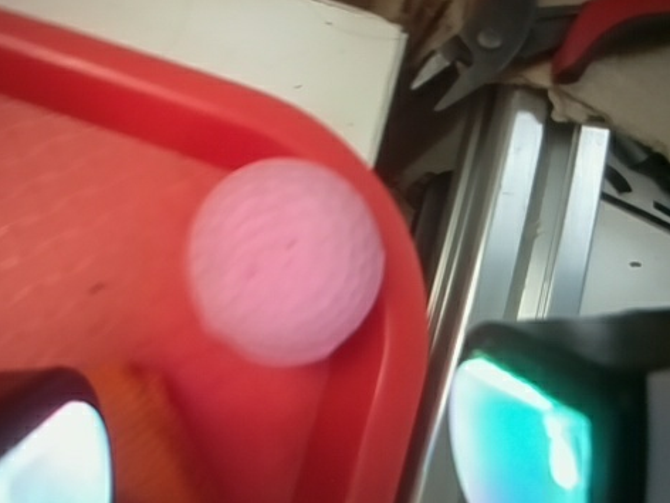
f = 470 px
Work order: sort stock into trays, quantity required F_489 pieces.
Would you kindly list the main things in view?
There is a pink dimpled ball, a red tray, an orange item, a white board, a metal rail, a plier-like tool and two gripper fingertips.
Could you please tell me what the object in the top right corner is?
A hand tool resembling pliers or cutters
how far is it pixel (84, 172) to the ball located at (287, 262)
Report lengths in cm. Leave out the unit.
6.2
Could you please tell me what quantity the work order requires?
The work order requires F_489 pieces.
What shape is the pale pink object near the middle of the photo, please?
It is round, like a sphere.
How far into the scene is the ball located at (287, 262), counting from the camera? Report lengths in cm. Leave out the unit.
8.7
Distance from pixel (412, 448) to pixel (662, 283)? Report lengths in cm. Leave out the unit.
9.7
